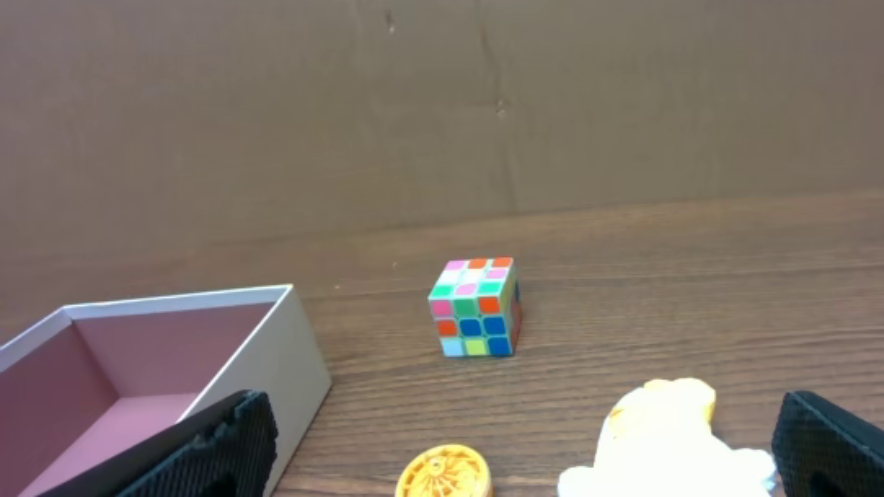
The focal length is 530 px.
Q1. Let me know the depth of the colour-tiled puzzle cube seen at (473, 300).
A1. Looks like 39 centimetres.

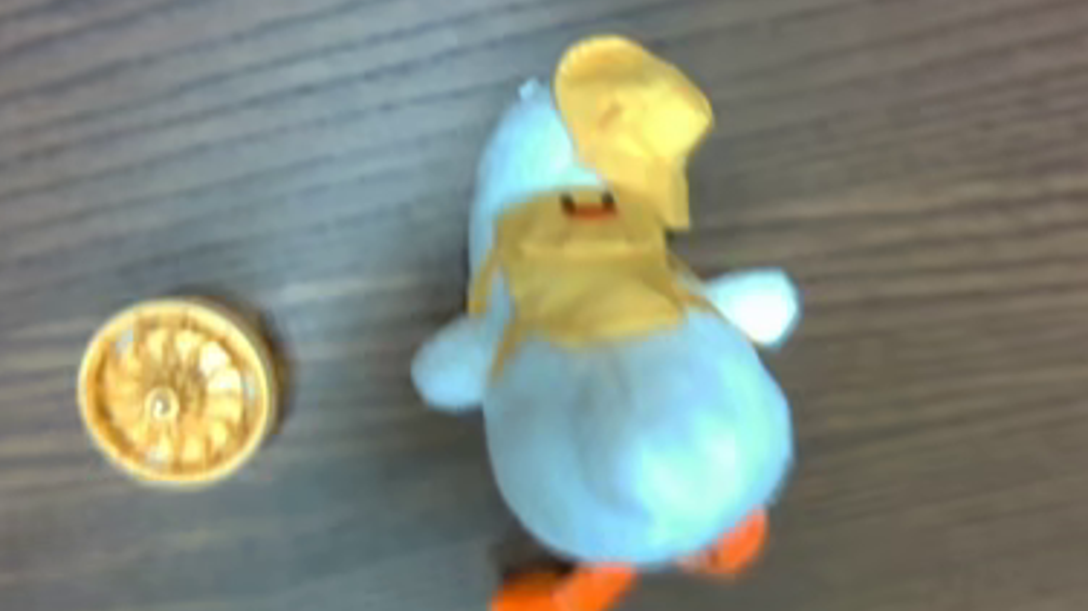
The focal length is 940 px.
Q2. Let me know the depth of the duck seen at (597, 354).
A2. Looks like 21 centimetres.

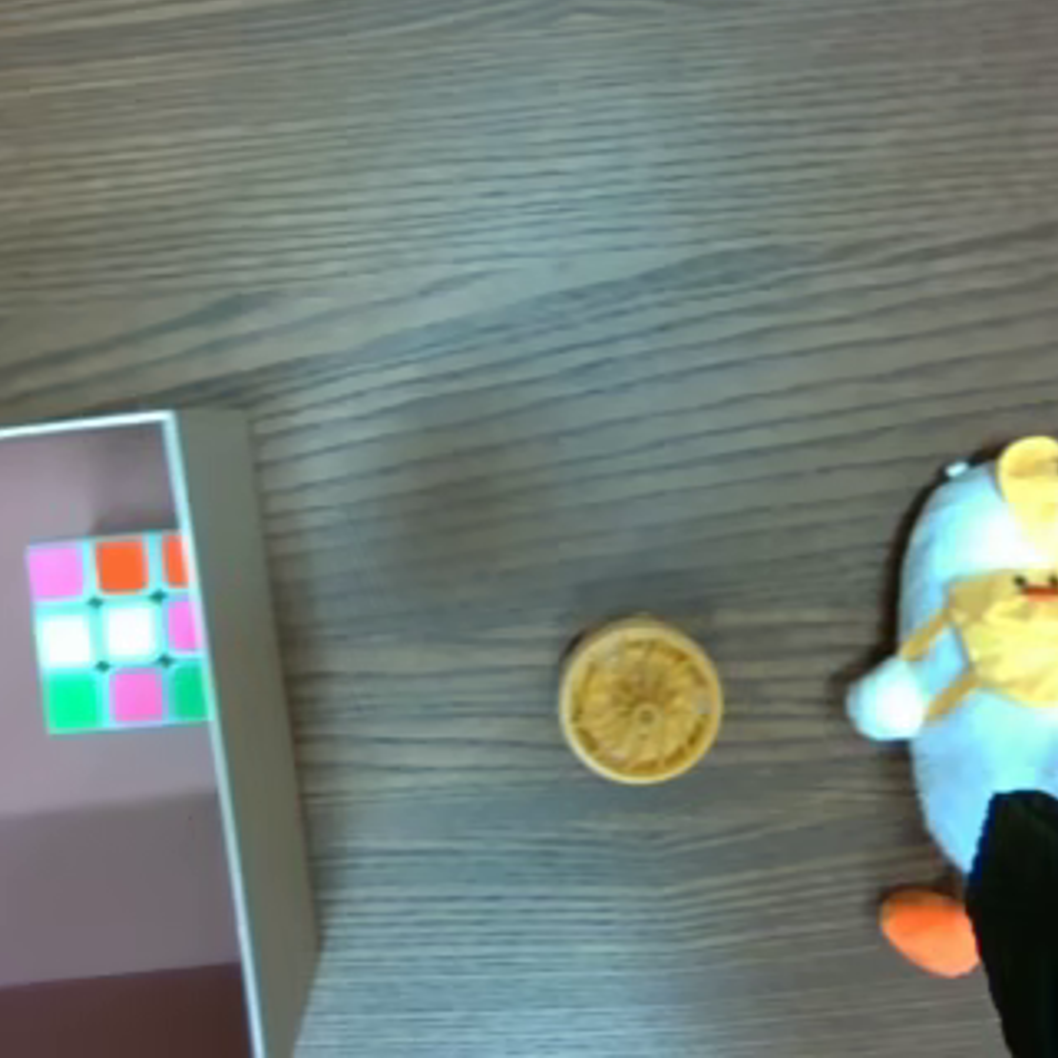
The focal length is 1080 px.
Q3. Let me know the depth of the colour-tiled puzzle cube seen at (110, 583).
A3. Looks like 31 centimetres.

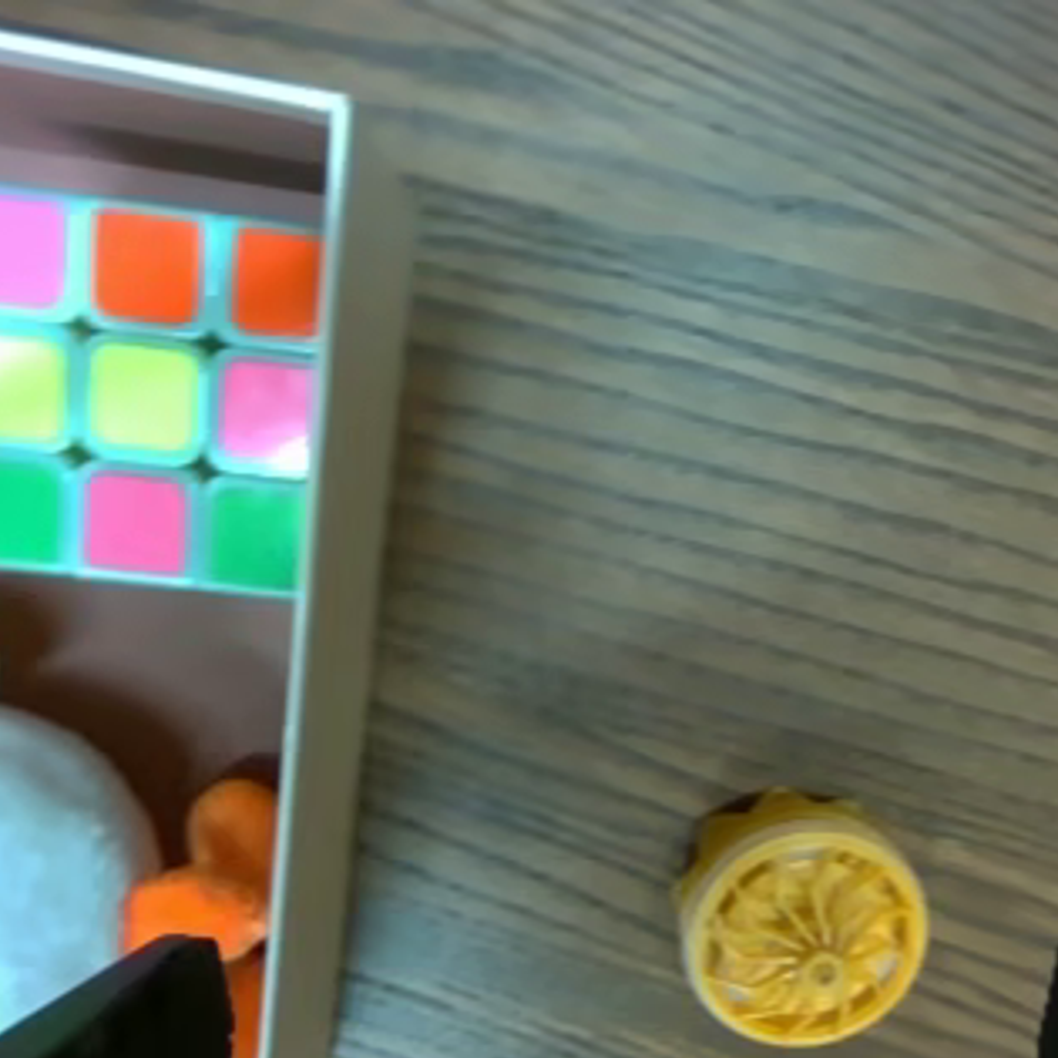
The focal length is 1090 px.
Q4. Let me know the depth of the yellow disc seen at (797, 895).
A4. Looks like 22 centimetres.

